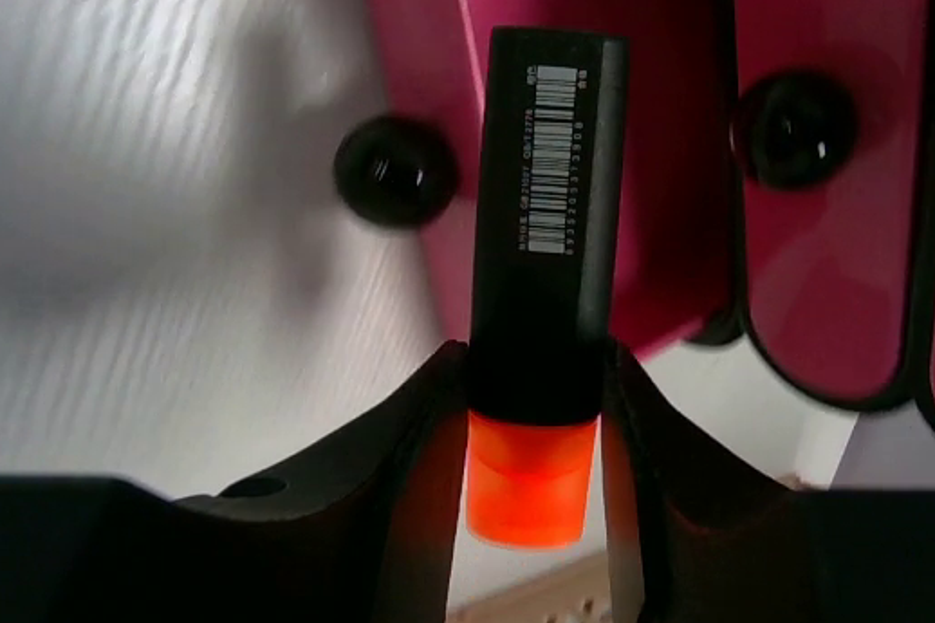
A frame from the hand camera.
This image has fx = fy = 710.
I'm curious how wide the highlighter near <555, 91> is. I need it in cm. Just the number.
2.5

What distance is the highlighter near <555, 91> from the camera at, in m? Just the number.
0.120

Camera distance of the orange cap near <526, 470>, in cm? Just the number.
13.2

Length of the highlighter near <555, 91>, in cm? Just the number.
9.4

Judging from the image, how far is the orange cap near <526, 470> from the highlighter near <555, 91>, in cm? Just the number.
6.9

